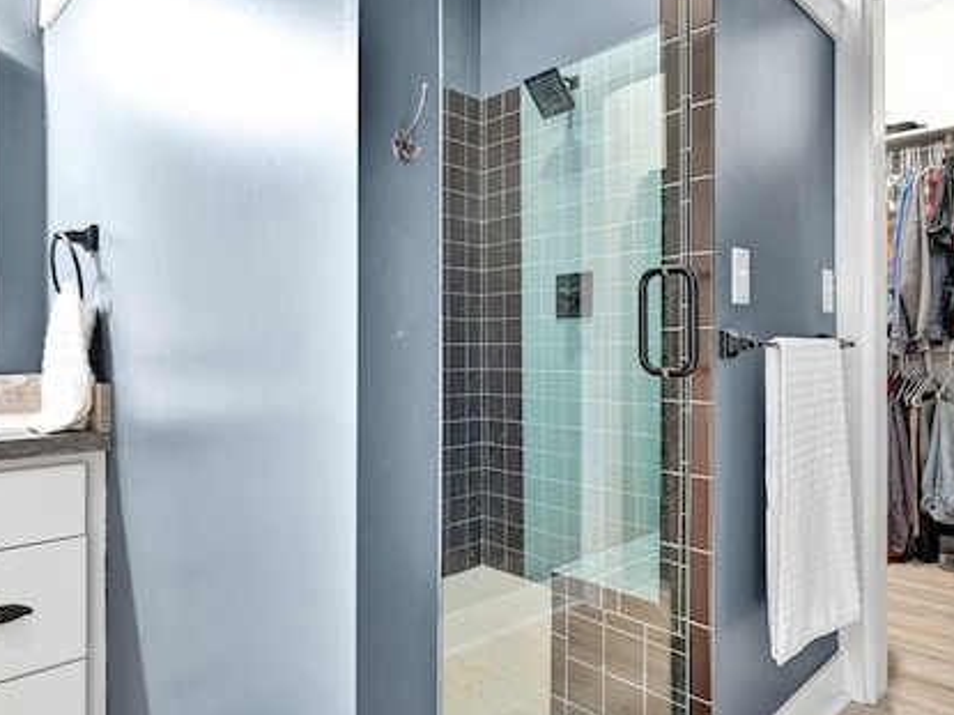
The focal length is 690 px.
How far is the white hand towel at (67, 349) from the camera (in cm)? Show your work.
Edges: (72, 283), (53, 433)
Physical size: about 34.5 cm
Size in the image = sqrt((72 - 53)^2 + (433 - 283)^2) = 151 px
Depth = focal length * physical size / size in the image = 690 * 34.5 / 151 = 157.6 cm
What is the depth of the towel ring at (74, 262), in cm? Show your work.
Edges: (56, 232), (61, 292)
Physical size: about 15.9 cm
Size in the image = sqrt((61 - 56)^2 + (292 - 232)^2) = 60 px
Depth = focal length * physical size / size in the image = 690 * 15.9 / 60 = 182.8 cm
